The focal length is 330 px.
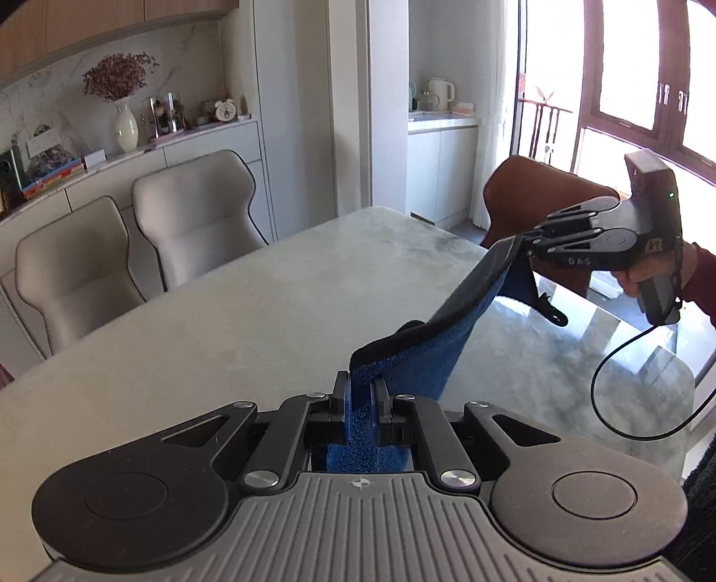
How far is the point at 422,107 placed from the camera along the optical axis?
6.673 feet

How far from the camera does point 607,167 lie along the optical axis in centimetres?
165.4

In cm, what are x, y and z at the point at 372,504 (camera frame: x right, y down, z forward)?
(0.2, 3.7, 5.3)

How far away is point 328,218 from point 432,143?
807mm

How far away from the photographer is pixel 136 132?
1019mm

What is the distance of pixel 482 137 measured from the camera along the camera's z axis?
205.1 centimetres

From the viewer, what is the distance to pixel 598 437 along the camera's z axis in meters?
0.328

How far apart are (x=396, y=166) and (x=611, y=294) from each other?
159.9 cm

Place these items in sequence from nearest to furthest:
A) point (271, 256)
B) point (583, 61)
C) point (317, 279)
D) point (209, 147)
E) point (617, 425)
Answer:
point (617, 425), point (317, 279), point (271, 256), point (209, 147), point (583, 61)

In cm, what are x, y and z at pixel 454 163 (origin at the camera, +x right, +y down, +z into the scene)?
(64.7, -93.6, 207.5)

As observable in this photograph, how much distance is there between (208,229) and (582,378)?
3.952ft

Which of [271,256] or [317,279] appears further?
[271,256]

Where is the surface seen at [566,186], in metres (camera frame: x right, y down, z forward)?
(0.643, -0.354, 0.851)

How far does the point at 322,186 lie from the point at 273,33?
81.7cm

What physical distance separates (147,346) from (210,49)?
149.4 centimetres

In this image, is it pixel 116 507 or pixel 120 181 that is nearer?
pixel 116 507

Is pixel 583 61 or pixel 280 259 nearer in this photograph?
pixel 280 259

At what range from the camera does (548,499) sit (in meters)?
0.048

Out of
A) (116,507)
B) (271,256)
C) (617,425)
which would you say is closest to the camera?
(116,507)

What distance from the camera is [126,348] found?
47.6cm

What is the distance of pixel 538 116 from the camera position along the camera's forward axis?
1850 mm

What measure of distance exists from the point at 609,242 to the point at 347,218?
671mm

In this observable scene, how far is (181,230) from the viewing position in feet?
3.449
